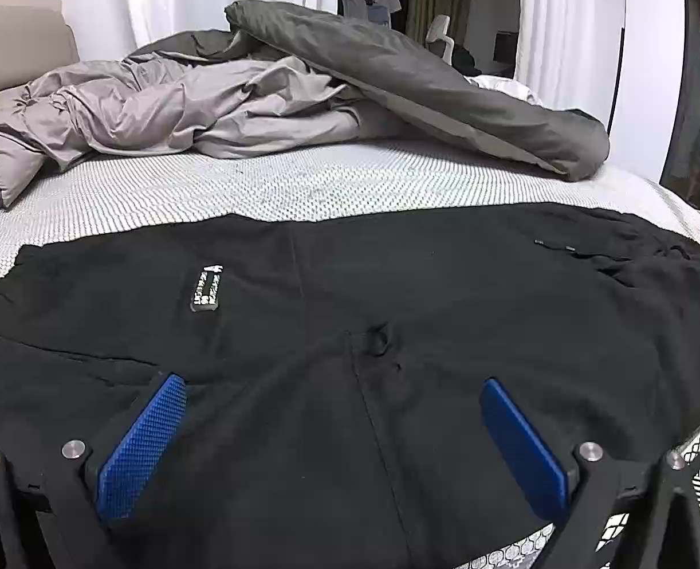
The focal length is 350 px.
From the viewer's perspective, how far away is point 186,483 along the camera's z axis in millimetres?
155

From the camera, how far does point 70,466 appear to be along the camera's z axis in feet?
0.180

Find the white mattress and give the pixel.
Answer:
(284, 188)

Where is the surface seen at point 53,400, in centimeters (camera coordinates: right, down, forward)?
(-21.6, 8.6, 18.2)

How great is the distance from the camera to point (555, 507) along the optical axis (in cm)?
5.9

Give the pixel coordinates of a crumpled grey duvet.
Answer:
[284,96]

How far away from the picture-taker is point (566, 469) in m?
0.063

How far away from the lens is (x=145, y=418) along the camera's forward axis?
0.272 feet

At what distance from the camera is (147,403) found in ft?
0.292

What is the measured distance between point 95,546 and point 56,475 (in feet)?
0.083

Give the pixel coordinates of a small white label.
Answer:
[205,288]

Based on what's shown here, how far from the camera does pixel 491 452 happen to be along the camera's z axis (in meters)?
0.188

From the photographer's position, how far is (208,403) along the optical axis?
21.0 centimetres

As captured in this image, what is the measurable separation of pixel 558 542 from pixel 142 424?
0.103 m

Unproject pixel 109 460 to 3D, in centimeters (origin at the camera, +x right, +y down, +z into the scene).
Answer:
(-5.6, 4.2, 6.2)
